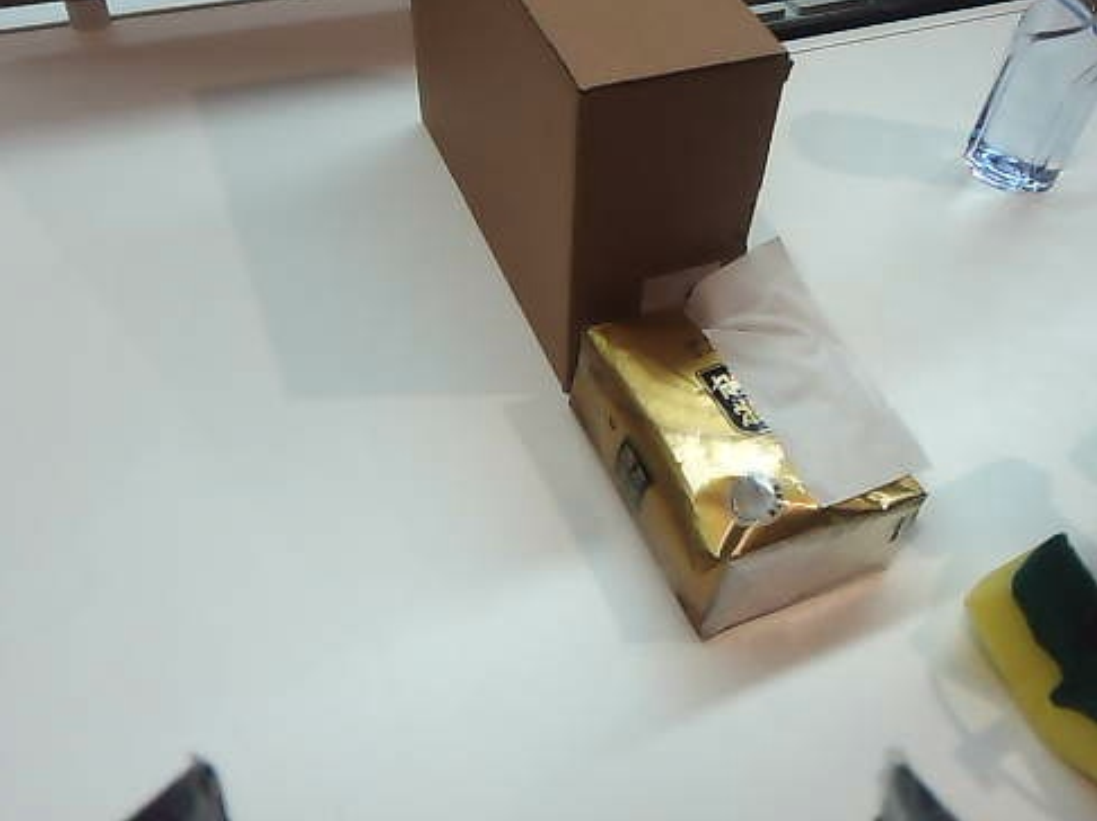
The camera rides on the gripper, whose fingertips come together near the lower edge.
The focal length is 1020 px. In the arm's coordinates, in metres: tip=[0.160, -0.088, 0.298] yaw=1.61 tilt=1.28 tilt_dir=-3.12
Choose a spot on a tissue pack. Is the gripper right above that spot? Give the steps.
Tissue pack: at (755, 483)
Where the gripper would land: below the image
Gap right in the image ≈ 0.063 m
Gap up in the image ≈ 0.218 m
Image right, in the arm's axes = (cos(yaw), sin(yaw)) = (cos(1.61), sin(1.61)) = (-0.039, 0.999)
Image up, in the arm's axes = (-sin(yaw), cos(yaw)) = (-0.999, -0.039)
Move = gap right × image right + gap up × image up = 0.063 × (-0.039, 0.999) + 0.218 × (-0.999, -0.039) = (-0.220, 0.054) m
Target = tip + move = (0.160, -0.088) + (-0.220, 0.054) = (-0.060, -0.034) m
Length of the move = √((-0.220)² + 0.054²) = 0.227 m
Lined up (within 0.02 m)? 0.227 ≥ 0.02, so no
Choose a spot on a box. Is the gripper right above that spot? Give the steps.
Box: at (588, 100)
Where the gripper would land: below the image
Gap right in the image ≈ -0.011 m
Gap up in the image ≈ 0.301 m
Image right, in the arm's axes = (cos(yaw), sin(yaw)) = (cos(1.61), sin(1.61)) = (-0.039, 0.999)
Image up, in the arm's axes = (-sin(yaw), cos(yaw)) = (-0.999, -0.039)
Move = gap right × image right + gap up × image up = -0.011 × (-0.039, 0.999) + 0.301 × (-0.999, -0.039) = (-0.300, -0.023) m
Target = tip + move = (0.160, -0.088) + (-0.300, -0.023) = (-0.140, -0.111) m
Length of the move = √((-0.300)² + (-0.023)²) = 0.301 m
Lined up (within 0.02 m)? 0.301 ≥ 0.02, so no
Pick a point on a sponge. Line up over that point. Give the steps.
Sponge: at (1093, 664)
Where the gripper would land: below the image
Gap right in the image ≈ 0.208 m
Gap up in the image ≈ 0.179 m
Image right, in the arm's axes = (cos(yaw), sin(yaw)) = (cos(1.61), sin(1.61)) = (-0.039, 0.999)
Image up, in the arm's axes = (-sin(yaw), cos(yaw)) = (-0.999, -0.039)
Move = gap right × image right + gap up × image up = 0.208 × (-0.039, 0.999) + 0.179 × (-0.999, -0.039) = (-0.187, 0.201) m
Target = tip + move = (0.160, -0.088) + (-0.187, 0.201) = (-0.027, 0.113) m
Length of the move = √((-0.187)² + 0.201²) = 0.275 m
Already lined up (within 0.02 m)? 0.275 ≥ 0.02, so no
